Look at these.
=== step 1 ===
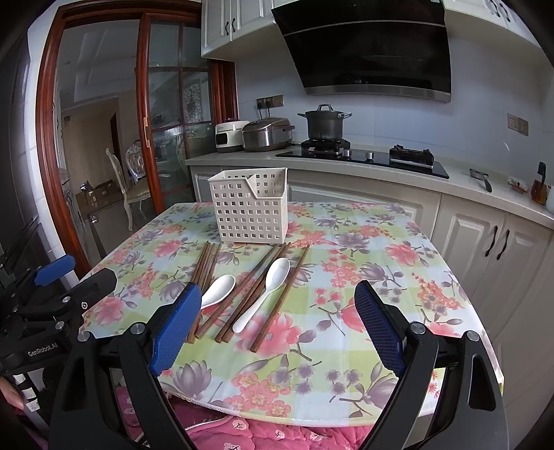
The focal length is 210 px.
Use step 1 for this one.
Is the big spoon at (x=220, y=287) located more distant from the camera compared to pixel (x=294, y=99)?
no
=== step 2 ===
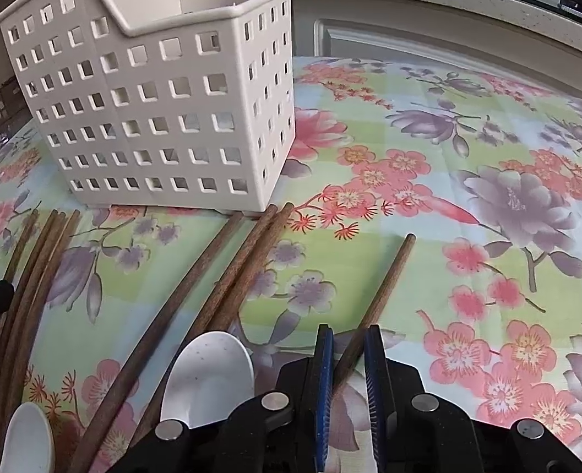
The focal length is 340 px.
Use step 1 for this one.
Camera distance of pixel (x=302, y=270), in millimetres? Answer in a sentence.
From the lens, pixel (x=302, y=270) is about 372 millimetres away.
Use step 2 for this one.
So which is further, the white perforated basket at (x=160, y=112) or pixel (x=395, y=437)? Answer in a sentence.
Comparing the white perforated basket at (x=160, y=112) with pixel (x=395, y=437), the object at greater depth is the white perforated basket at (x=160, y=112).
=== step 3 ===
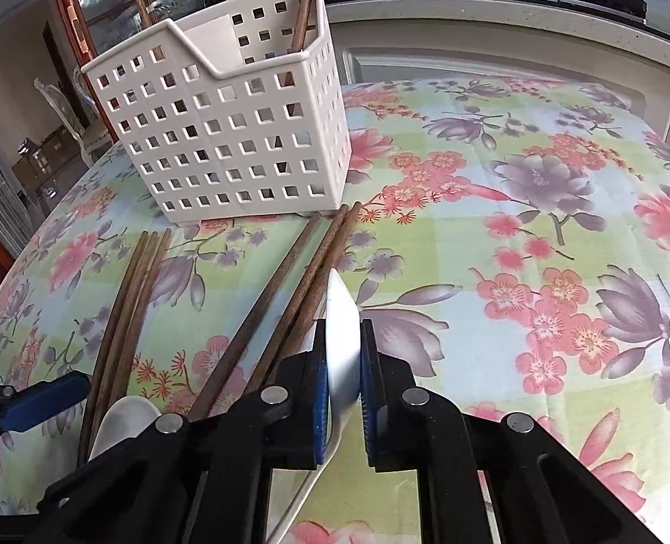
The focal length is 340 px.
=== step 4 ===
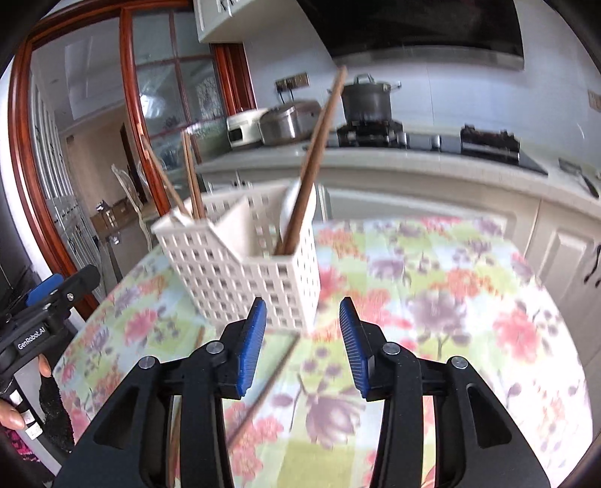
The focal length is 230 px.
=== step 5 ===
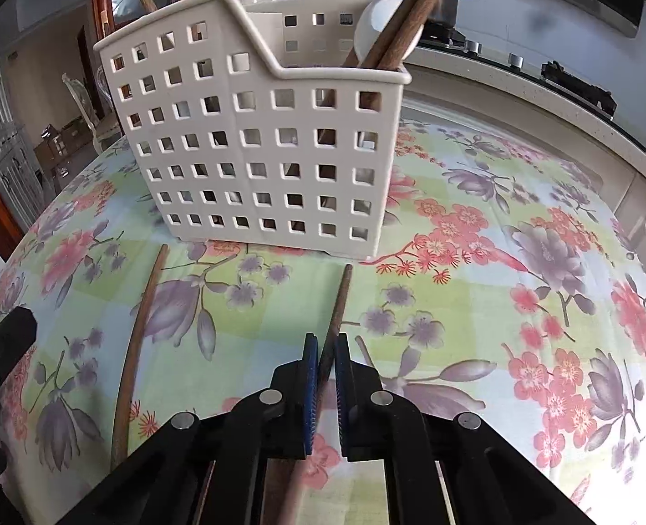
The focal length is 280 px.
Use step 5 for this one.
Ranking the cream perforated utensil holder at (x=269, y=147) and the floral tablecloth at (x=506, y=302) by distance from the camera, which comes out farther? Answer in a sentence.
Given the cream perforated utensil holder at (x=269, y=147) and the floral tablecloth at (x=506, y=302), the farther one from the lens is the floral tablecloth.
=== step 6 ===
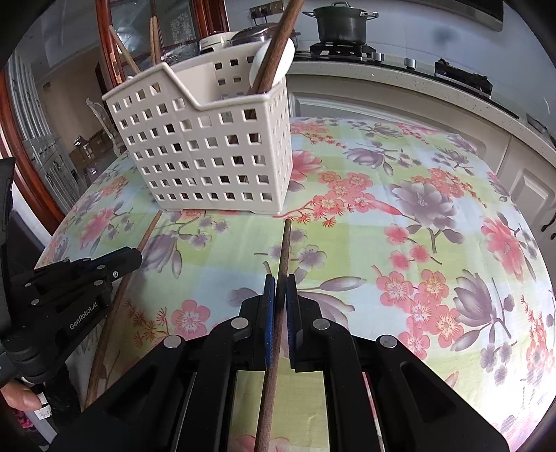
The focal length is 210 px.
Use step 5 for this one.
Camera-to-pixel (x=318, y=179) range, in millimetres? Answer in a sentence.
The photo places pixel (x=318, y=179) at a depth of 128 millimetres.
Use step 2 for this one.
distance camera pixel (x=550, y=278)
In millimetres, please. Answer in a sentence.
From the lens, pixel (x=550, y=278) is about 136 millimetres away.
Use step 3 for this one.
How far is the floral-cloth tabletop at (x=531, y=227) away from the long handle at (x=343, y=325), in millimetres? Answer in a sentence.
The actual distance between the floral-cloth tabletop at (x=531, y=227) and the long handle at (x=343, y=325) is close to 143 millimetres.
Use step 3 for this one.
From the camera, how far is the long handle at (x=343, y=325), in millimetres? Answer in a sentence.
The camera sees the long handle at (x=343, y=325) at a depth of 113 millimetres.
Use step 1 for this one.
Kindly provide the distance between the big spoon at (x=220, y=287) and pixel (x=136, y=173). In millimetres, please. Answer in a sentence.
As the crow flies, the big spoon at (x=220, y=287) to pixel (x=136, y=173) is 3531 millimetres.
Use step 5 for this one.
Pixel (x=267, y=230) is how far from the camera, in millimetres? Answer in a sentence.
The range from the camera to pixel (x=267, y=230) is 160 millimetres.
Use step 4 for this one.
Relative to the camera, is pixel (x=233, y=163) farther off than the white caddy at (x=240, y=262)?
yes
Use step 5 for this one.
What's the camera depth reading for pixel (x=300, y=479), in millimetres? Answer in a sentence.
In camera coordinates, pixel (x=300, y=479) has a depth of 91 millimetres.
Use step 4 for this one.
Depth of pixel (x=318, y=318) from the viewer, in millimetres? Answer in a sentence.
Pixel (x=318, y=318) lies at roughly 265 millimetres from the camera.
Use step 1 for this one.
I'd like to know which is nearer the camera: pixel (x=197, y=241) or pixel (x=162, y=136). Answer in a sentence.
Of pixel (x=197, y=241) and pixel (x=162, y=136), nearest the camera position is pixel (x=197, y=241).
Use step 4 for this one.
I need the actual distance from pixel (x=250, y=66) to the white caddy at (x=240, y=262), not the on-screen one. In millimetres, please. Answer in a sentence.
Pixel (x=250, y=66) and the white caddy at (x=240, y=262) are 1699 millimetres apart.
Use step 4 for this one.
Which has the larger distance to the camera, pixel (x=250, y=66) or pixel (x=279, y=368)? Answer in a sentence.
Of the pair pixel (x=250, y=66) and pixel (x=279, y=368), the one farther out is pixel (x=250, y=66).
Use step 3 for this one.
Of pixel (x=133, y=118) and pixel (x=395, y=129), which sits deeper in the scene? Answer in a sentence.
Of pixel (x=133, y=118) and pixel (x=395, y=129), the camera is farther from pixel (x=395, y=129).
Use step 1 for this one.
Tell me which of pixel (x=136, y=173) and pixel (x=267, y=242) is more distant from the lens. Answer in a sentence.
Of pixel (x=136, y=173) and pixel (x=267, y=242), the one sitting further away is pixel (x=136, y=173).
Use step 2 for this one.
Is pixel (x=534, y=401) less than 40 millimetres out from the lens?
no
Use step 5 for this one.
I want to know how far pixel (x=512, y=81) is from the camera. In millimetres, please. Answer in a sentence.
The z-distance from the camera to pixel (x=512, y=81) is 335 millimetres.
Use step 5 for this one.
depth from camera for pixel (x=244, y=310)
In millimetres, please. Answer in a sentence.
The distance between the lens and pixel (x=244, y=310) is 147 millimetres.
